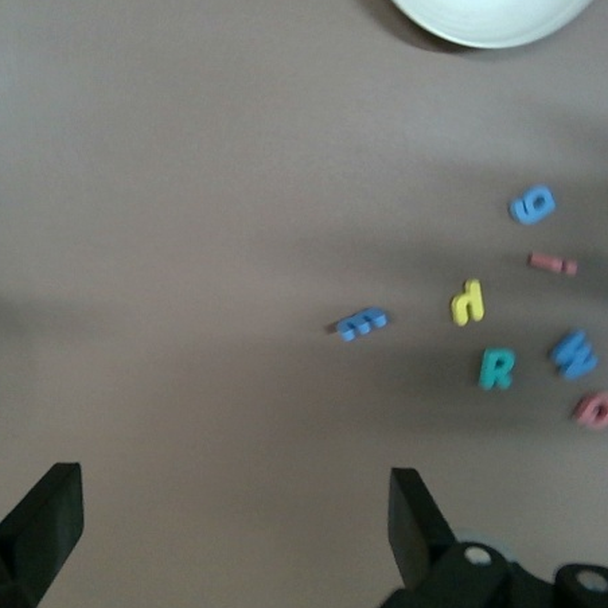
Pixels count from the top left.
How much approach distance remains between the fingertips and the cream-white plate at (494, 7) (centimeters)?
About 23.4 centimeters.
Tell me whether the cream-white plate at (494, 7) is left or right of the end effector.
Right.
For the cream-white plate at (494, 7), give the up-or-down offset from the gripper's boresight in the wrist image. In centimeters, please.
Up by 25.2 centimeters.
